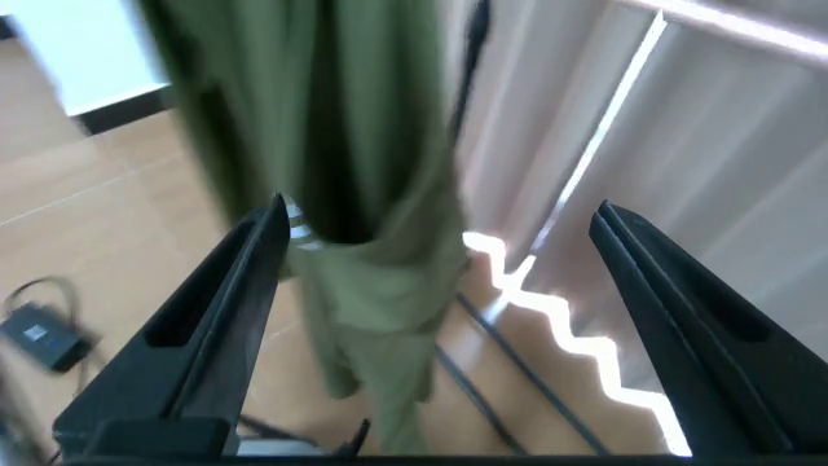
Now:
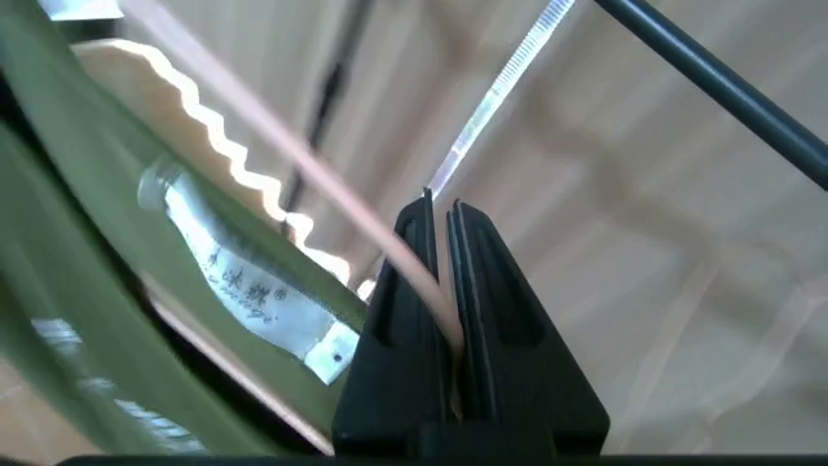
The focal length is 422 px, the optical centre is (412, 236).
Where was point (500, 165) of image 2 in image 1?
[685, 91]
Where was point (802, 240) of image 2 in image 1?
out of view
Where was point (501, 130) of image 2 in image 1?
[684, 47]
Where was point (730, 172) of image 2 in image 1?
out of view
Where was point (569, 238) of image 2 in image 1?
[797, 166]
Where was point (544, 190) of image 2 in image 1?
[752, 110]
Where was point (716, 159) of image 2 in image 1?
out of view
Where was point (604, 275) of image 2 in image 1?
out of view
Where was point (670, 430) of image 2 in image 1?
out of view
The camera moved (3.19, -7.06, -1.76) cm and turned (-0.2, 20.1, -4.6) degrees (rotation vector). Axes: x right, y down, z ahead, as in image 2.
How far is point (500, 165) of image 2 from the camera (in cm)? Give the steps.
In image 1: (685, 91)
Lens distortion: small
With the camera's turn undone = (685, 91) rotated by (0.2, -20.1, 4.6) degrees = (517, 124)
Parallax in y = 124 - 165 = -41 px
Pixels from centre = 124 - 236 = -112 px
Depth = (focal length × move down - pixels from centre × move ahead) / parallax = (422 × (-7.06) - (-112) × (-1.76)) / (-41) = (-2979.32 - 197.12) / (-41) = -3176.44 / (-41) = 77.5 cm
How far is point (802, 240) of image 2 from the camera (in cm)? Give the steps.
In image 1: out of view, so can't triangulate
Depth ≈ 52.4 cm
